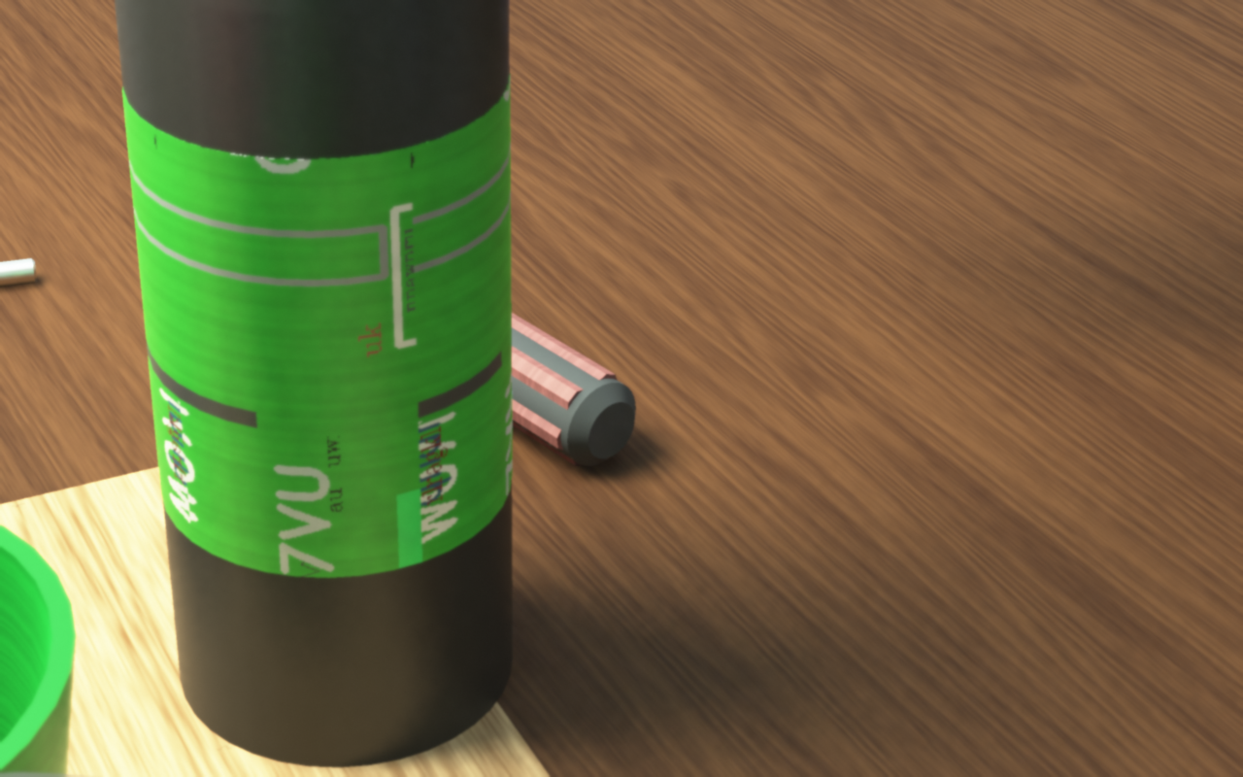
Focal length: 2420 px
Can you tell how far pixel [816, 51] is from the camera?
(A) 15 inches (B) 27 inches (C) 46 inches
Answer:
(B) 27 inches
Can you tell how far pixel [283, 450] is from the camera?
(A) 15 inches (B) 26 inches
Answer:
(A) 15 inches
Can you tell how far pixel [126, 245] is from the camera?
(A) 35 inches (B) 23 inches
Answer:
(B) 23 inches
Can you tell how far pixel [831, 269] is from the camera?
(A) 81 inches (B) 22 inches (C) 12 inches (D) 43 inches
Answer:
(B) 22 inches
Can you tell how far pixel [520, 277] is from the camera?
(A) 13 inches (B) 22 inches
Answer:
(B) 22 inches
